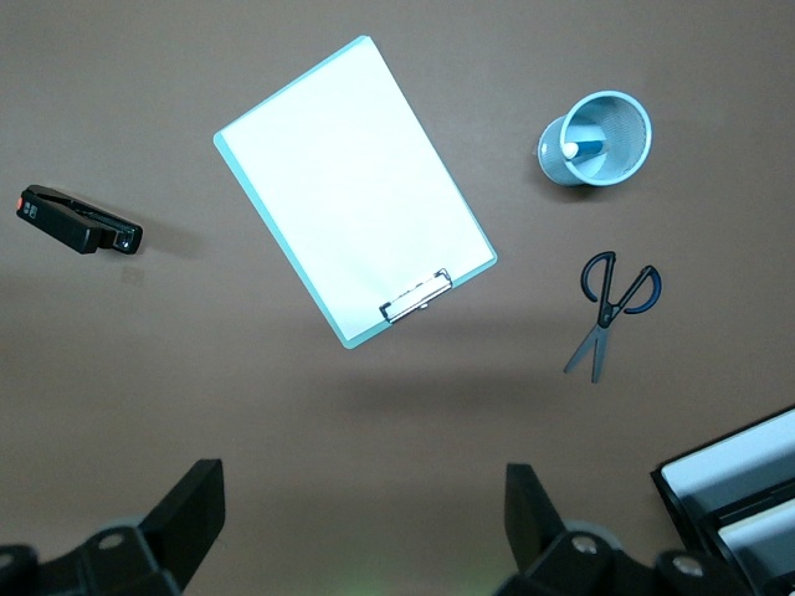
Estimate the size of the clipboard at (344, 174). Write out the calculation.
Actual span: about 31.1 cm
Opposite edges: (288, 85), (427, 306)
Span in pixels = sqrt((427 - 288)^2 + (306 - 85)^2) = 261 px
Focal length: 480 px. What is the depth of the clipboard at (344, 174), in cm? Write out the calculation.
Distance from the camera = focal length * actual span / span in pixels = 480 * 31.1 / 261 = 57.2 cm
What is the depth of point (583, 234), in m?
0.579
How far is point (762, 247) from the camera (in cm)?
57.3
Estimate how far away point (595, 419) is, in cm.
61.3
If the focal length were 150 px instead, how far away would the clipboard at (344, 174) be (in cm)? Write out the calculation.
Distance from the camera = focal length * actual span / span in pixels = 150 * 31.1 / 261 = 17.9 cm
